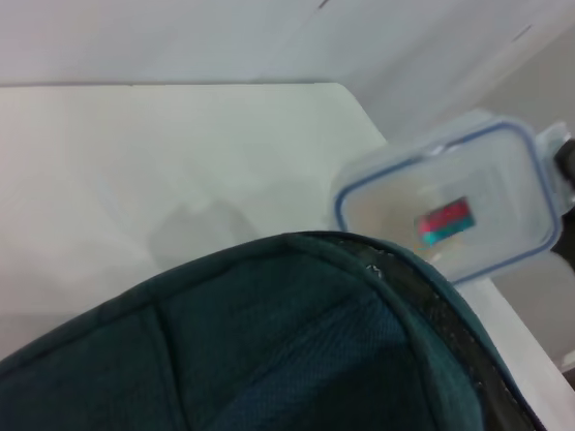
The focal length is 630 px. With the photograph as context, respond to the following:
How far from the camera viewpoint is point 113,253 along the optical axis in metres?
0.41

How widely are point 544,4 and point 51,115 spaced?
966mm

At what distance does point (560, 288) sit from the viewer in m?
1.67

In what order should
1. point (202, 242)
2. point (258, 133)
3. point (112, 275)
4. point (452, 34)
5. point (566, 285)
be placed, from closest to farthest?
point (112, 275)
point (202, 242)
point (258, 133)
point (452, 34)
point (566, 285)

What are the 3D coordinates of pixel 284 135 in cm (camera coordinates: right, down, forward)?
(-0.3, -8.2, 64.7)

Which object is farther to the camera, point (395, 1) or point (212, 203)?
point (395, 1)

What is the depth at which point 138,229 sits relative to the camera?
1.434ft

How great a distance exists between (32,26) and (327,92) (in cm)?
43.3

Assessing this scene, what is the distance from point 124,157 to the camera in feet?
1.54

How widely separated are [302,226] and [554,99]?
47.09 inches

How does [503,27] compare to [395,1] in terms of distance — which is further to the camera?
[503,27]

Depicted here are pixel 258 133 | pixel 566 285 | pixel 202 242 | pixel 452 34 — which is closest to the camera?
pixel 202 242

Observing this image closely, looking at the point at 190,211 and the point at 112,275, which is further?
the point at 190,211

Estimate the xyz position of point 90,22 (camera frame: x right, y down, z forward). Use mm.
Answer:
(-130, -128, 421)

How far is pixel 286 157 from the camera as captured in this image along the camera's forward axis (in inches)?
24.71

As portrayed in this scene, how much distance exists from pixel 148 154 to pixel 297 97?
0.878 feet

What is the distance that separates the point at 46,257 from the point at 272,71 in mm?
360

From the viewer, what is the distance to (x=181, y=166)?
1.664 ft

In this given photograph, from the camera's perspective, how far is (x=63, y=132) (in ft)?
1.45

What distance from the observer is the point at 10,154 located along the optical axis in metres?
0.40

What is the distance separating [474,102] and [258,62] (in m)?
1.11

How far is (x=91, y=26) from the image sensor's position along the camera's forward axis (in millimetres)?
425

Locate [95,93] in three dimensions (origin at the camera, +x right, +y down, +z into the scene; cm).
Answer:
(-14.7, -9.3, 48.6)
